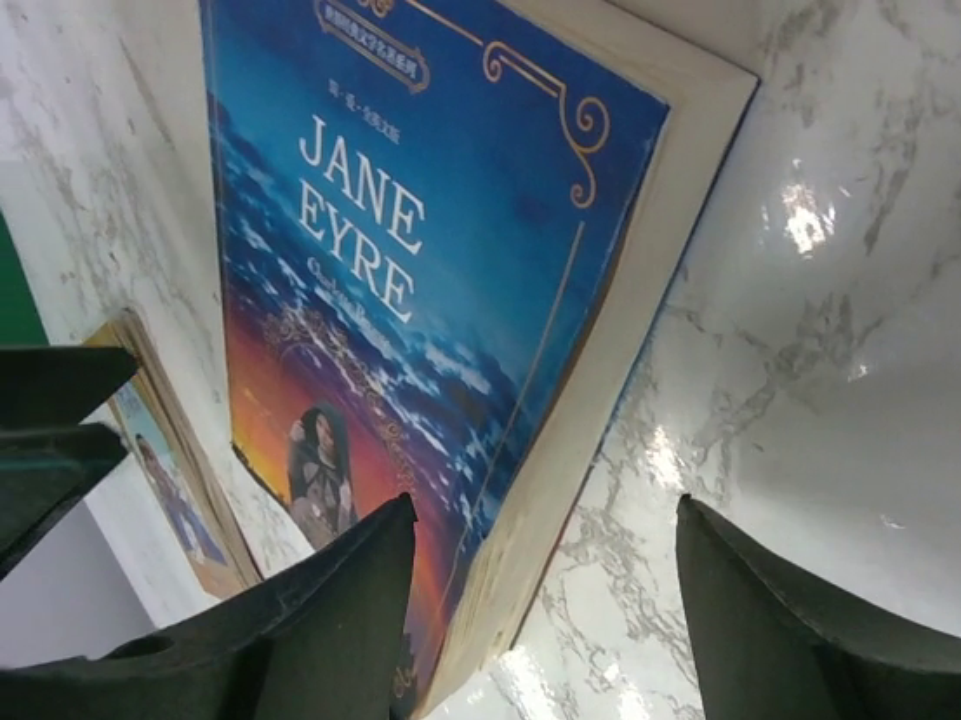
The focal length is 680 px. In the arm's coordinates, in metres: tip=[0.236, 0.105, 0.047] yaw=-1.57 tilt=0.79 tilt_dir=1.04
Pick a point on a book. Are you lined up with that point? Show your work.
Book: pixel (461, 186)
Where the gripper would land if it went straight down: (639, 447)
Gap right in the image ~ -0.022 m
Gap up in the image ~ 0.066 m
Image right, in the arm's axes = (cos(yaw), sin(yaw)) = (cos(-1.57), sin(-1.57)) = (0.001, -1.000)
Image up, in the arm's axes = (-sin(yaw), cos(yaw)) = (1.000, 0.001)
Move = gap right * image right + gap up * image up = -0.022 * (0.001, -1.000) + 0.066 * (1.000, 0.001) = (0.066, 0.022) m
New position = tip + move = (0.236, 0.105) + (0.066, 0.022) = (0.302, 0.127) m
Distance to move = sqrt(0.066**2 + 0.022**2) = 0.070 m
Lined up (within 0.02 m)? 0.070 >= 0.02, so no
